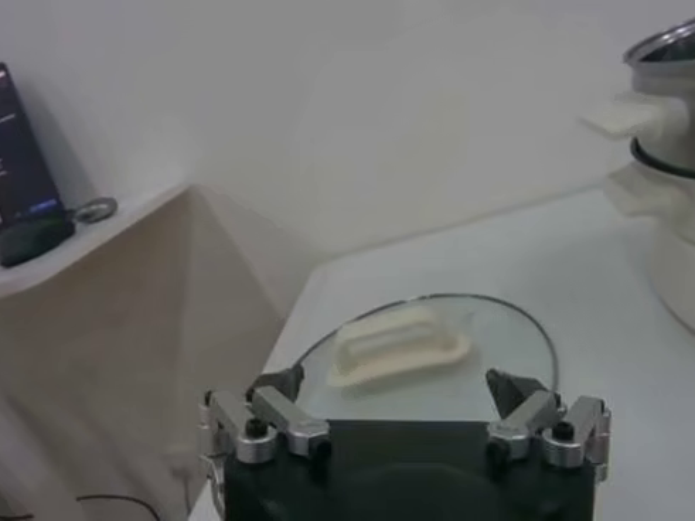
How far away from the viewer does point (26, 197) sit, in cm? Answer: 81.9
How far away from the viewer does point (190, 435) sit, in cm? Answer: 109.0
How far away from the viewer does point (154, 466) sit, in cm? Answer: 116.7
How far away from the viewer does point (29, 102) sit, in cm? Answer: 81.6
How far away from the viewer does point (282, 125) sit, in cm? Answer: 73.9
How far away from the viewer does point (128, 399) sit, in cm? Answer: 108.4
